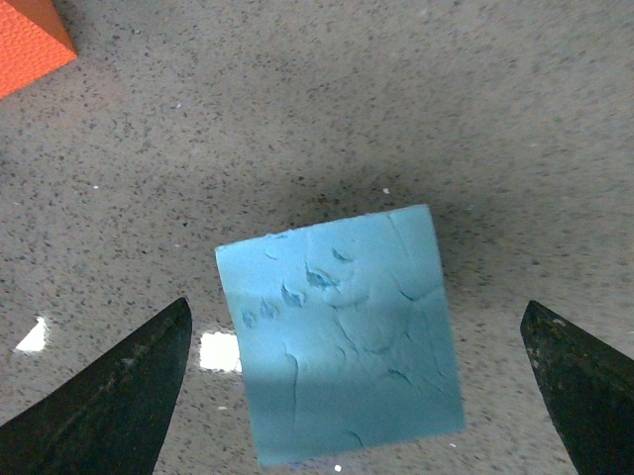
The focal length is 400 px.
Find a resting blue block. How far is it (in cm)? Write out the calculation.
Location: (338, 302)
Edge pixels: (321, 224), (364, 446)
Span in pixels = √((364 − 321)² + (446 − 224)²) = 226 px
True span ≈ 5.8 cm
Depth = focal length × true span ÷ span in pixels = 400 × 5.8 ÷ 226 = 10.3 cm
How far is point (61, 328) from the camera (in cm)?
21.8
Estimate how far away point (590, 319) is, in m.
0.22
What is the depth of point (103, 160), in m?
0.22
